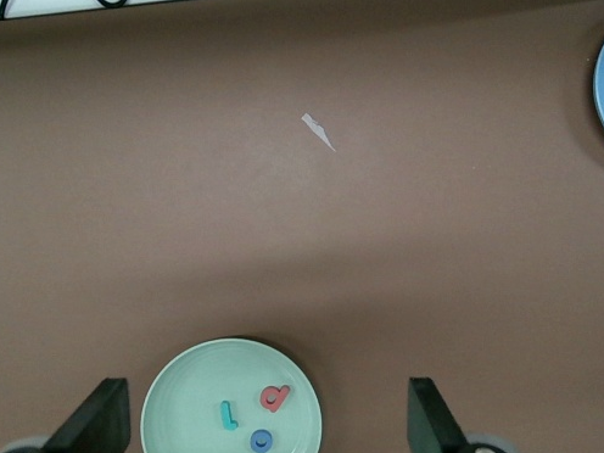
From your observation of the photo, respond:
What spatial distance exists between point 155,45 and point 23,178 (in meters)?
0.212

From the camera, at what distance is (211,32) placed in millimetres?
529

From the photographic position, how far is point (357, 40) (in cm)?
53.5

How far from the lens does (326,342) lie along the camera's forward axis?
0.548 metres

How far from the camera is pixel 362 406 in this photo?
1.809 ft

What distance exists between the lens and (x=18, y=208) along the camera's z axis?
52.9 centimetres

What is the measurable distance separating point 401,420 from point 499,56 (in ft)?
1.440

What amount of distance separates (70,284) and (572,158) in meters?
0.600

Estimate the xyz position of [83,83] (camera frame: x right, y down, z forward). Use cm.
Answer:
(-24.8, -16.3, 52.7)

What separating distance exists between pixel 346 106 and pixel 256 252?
19.7 centimetres

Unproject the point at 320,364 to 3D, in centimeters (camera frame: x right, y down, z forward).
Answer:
(2.2, 15.9, 54.8)

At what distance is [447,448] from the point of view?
11.5 centimetres

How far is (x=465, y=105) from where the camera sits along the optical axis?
1.779ft

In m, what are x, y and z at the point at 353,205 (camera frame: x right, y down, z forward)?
(0.059, -0.025, 0.542)

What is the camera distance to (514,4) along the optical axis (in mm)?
540

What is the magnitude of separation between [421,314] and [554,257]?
171mm

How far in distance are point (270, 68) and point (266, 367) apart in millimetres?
338

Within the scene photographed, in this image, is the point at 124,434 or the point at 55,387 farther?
the point at 55,387

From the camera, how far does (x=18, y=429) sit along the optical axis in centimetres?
53.9

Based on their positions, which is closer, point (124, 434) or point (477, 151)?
point (124, 434)
